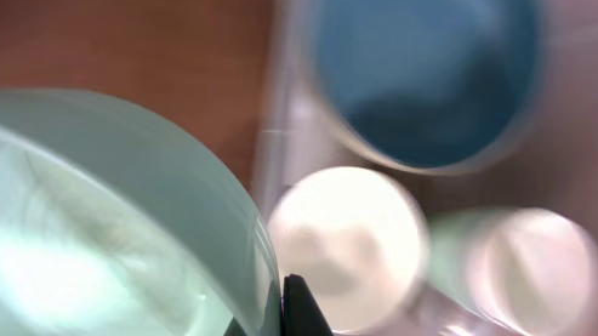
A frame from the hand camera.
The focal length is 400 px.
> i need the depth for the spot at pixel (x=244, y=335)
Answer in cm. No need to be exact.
7 cm
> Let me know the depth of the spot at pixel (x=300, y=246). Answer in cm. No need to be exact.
33 cm
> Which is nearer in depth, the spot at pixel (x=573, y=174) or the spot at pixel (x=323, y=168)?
The spot at pixel (x=323, y=168)
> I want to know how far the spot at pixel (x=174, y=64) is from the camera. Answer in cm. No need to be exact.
32 cm
